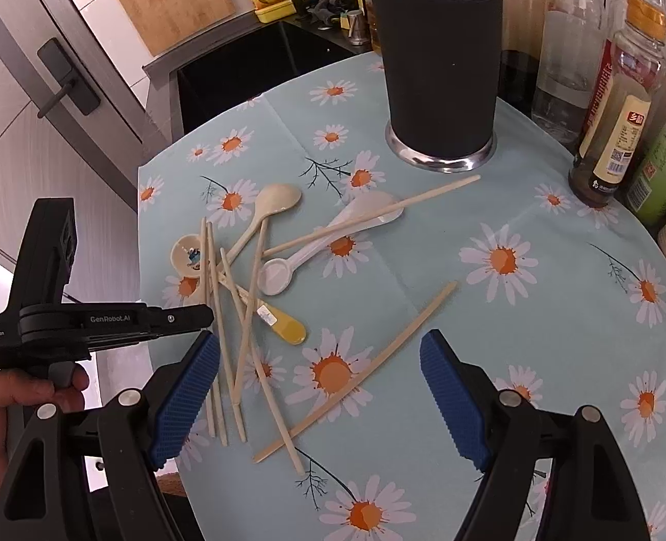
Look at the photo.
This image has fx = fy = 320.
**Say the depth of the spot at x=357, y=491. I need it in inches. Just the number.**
6.7

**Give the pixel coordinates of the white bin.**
White bin not found.

